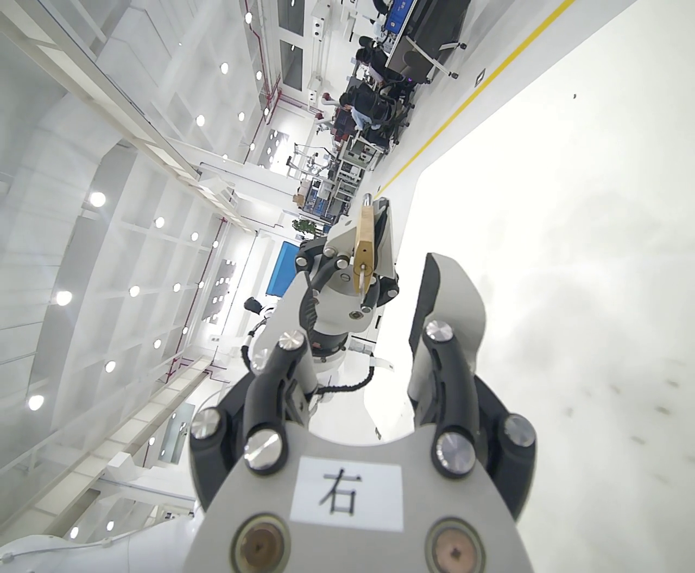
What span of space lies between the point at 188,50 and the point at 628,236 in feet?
16.193

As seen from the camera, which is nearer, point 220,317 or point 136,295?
point 136,295

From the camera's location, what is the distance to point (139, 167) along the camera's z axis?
3.526m

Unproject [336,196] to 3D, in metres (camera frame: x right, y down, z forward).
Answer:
(-0.269, -1.831, 6.102)

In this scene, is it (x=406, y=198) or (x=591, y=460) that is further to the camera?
(x=406, y=198)

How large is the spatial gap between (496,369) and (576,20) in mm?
1944

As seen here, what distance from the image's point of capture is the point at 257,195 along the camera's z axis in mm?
4883

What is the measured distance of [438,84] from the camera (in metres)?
3.087

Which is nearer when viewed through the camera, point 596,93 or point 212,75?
point 596,93

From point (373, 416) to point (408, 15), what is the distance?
296.0cm

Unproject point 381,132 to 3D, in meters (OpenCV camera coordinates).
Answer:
(0.590, -2.478, 4.490)

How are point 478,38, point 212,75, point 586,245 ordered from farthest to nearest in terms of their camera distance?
point 212,75 > point 478,38 > point 586,245

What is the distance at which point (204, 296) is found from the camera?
6.185 meters

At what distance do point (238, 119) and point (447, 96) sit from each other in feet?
15.264

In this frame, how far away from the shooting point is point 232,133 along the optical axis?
5447 millimetres

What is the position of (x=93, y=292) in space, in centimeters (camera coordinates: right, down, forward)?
(-357.0, 27.5, 334.9)

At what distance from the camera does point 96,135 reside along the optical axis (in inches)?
102.56

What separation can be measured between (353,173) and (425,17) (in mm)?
3708

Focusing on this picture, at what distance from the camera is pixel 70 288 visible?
2.927 m

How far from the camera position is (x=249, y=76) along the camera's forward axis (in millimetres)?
4983

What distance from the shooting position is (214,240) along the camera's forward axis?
618.6cm

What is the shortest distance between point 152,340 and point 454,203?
6.427 m

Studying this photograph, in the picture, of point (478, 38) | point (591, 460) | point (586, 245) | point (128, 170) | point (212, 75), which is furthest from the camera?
point (212, 75)
